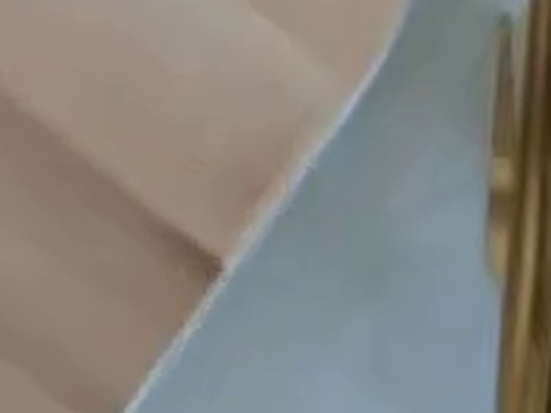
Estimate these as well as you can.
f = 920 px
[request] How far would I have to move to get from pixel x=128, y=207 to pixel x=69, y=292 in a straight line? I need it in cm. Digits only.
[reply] 2.3
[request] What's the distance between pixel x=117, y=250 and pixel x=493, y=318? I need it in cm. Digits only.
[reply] 8.0
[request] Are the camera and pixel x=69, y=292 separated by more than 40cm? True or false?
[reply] False
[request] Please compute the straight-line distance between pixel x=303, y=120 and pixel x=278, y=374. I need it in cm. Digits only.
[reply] 5.2
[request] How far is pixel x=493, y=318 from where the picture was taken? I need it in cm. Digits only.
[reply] 17.6
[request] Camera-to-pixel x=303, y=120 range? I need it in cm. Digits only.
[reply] 18.8
